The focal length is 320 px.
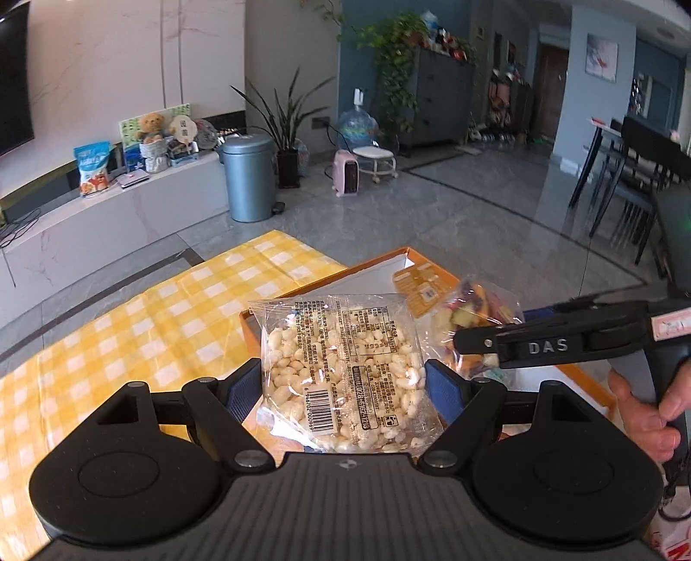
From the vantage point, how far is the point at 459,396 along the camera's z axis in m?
0.099

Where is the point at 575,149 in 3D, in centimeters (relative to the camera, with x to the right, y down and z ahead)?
(283.3, -174.2, 298.8)

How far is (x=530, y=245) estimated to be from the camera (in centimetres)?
148.7

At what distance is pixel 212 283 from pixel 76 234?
3.669 feet

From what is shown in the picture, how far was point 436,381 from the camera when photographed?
0.121 meters

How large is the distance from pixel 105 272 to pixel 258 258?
115.8 cm

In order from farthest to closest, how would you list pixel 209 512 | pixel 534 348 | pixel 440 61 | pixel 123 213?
pixel 440 61, pixel 123 213, pixel 534 348, pixel 209 512

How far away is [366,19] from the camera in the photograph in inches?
69.06

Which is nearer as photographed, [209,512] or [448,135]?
[209,512]

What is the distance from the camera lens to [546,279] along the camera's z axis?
1249 mm

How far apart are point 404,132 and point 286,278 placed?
2306 mm

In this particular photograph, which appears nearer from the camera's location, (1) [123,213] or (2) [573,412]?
(2) [573,412]

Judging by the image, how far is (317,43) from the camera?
65.30 inches

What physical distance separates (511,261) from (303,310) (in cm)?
142.0

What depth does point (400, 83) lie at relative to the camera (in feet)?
6.946

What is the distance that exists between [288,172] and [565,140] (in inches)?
139.84

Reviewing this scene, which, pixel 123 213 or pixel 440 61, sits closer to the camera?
pixel 123 213

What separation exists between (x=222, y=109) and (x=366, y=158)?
931 millimetres

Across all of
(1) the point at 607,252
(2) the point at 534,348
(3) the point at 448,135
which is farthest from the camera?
(3) the point at 448,135

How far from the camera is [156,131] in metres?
1.211

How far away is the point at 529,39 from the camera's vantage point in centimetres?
340.4

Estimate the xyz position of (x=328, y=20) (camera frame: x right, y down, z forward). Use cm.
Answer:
(-13.7, -179.8, 159.1)

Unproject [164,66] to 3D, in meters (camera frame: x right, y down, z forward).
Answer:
(-0.907, -1.098, 1.110)
